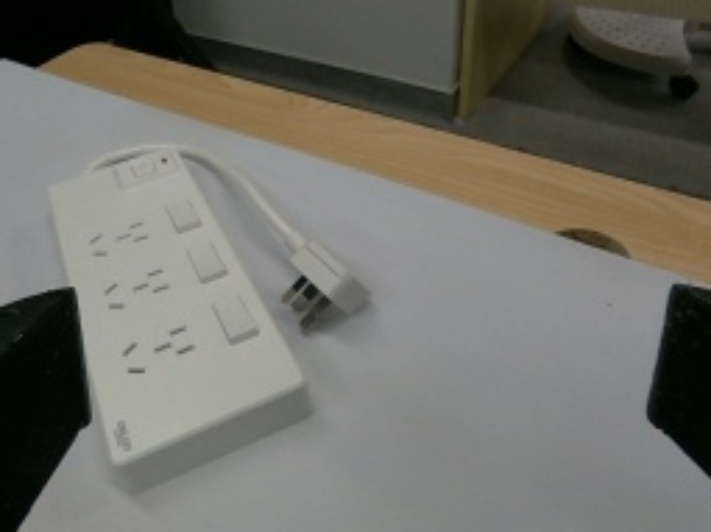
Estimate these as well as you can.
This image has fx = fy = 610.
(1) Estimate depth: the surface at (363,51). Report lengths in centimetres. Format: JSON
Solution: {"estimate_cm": 158}
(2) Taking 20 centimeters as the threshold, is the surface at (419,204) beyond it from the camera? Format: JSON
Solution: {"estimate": true}
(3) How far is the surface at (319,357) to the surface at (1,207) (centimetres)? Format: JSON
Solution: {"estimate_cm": 26}
